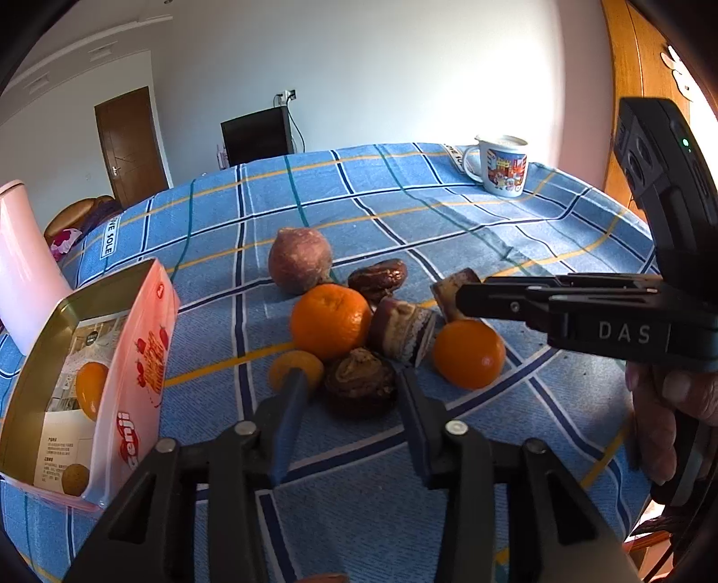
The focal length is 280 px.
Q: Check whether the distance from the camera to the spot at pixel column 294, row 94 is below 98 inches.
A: Yes
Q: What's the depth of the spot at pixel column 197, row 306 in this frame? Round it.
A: Approx. 8 inches
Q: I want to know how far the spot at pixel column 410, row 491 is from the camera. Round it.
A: Approx. 4 inches
